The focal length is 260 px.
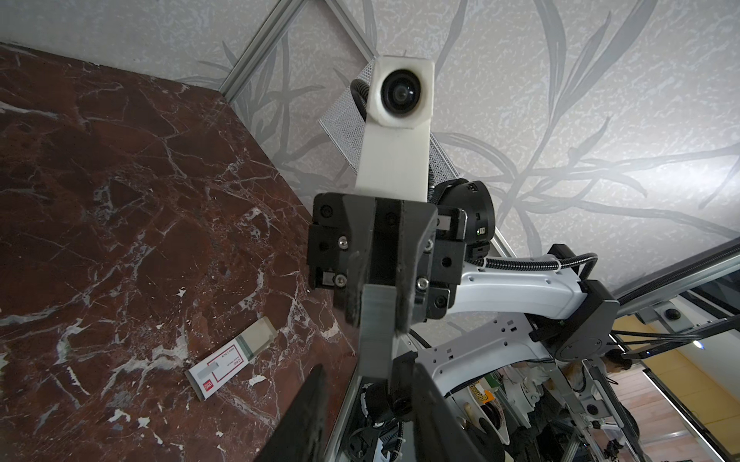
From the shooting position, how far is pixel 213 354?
342mm

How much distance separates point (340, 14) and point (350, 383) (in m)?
0.761

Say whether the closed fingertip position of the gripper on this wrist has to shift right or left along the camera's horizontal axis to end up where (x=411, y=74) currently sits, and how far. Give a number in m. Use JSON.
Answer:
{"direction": "right", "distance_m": 0.024}

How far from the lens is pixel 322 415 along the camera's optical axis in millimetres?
83

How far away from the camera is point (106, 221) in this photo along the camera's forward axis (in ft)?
1.102

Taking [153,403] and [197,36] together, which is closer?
[153,403]

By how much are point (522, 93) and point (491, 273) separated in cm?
48.4

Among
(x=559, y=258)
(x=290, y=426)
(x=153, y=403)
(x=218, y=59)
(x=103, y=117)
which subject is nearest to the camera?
(x=290, y=426)

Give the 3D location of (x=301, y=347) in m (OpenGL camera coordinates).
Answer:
(-0.121, -0.199, -0.471)

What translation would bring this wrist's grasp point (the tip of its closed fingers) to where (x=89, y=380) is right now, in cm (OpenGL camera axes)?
(-27.3, -8.7, -15.9)

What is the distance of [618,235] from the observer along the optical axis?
0.611 m

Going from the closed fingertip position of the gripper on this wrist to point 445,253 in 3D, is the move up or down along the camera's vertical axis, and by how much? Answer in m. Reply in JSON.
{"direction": "up", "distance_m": 0.036}

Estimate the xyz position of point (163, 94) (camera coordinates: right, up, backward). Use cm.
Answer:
(-42.0, 26.0, -53.1)

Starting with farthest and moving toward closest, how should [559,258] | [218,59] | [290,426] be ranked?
[218,59] > [559,258] > [290,426]

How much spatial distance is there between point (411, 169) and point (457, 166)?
56.3 cm

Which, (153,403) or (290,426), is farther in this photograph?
(153,403)

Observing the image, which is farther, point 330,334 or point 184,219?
point 330,334

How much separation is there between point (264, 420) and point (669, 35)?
3.118 ft

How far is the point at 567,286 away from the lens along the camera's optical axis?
301mm

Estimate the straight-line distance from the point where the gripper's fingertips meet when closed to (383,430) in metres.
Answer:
0.522

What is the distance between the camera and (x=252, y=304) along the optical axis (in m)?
0.439

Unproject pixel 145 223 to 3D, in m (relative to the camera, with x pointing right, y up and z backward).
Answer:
(-0.321, 0.008, -0.372)

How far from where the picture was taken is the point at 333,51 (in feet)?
2.156

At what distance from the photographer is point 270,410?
1.217 ft

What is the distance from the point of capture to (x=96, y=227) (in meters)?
0.323

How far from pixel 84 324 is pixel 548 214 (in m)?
0.835

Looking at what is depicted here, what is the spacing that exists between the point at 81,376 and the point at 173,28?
0.587 metres
